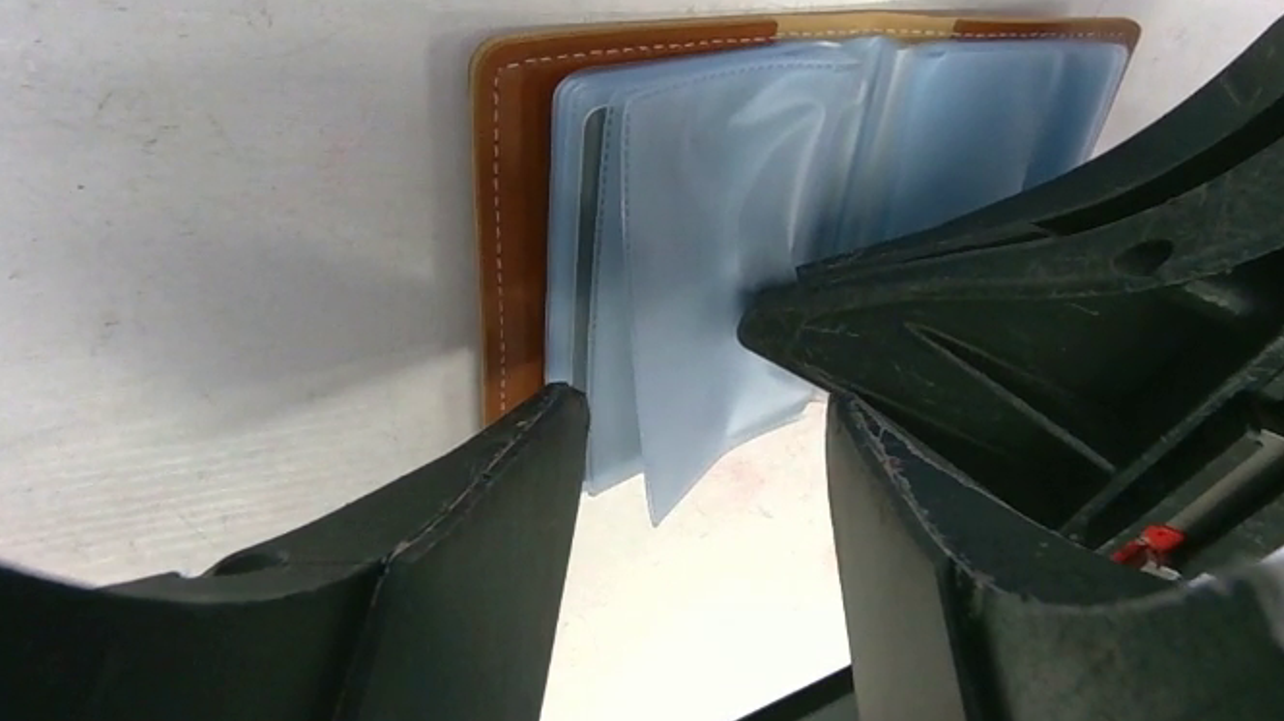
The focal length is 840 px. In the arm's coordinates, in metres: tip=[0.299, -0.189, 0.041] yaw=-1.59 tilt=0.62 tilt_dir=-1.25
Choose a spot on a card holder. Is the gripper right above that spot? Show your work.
Card holder: at (749, 161)
Where the gripper would land: (632, 327)
Offset right in the picture ≈ 0.027 m
Offset up in the picture ≈ 0.029 m
Picture right, in the arm's axes = (cos(yaw), sin(yaw)) = (cos(-1.59), sin(-1.59)) = (-0.019, -1.000)
Picture up, in the arm's axes = (-sin(yaw), cos(yaw)) = (1.000, -0.019)
Move = offset right × picture right + offset up × picture up = 0.027 × (-0.019, -1.000) + 0.029 × (1.000, -0.019) = (0.028, -0.028) m
New position = tip + move = (0.299, -0.189) + (0.028, -0.028) = (0.327, -0.217) m
Length of the move = √(0.028² + (-0.028)²) = 0.040 m
Lined up (within 0.02 m)? 0.040 ≥ 0.02, so no
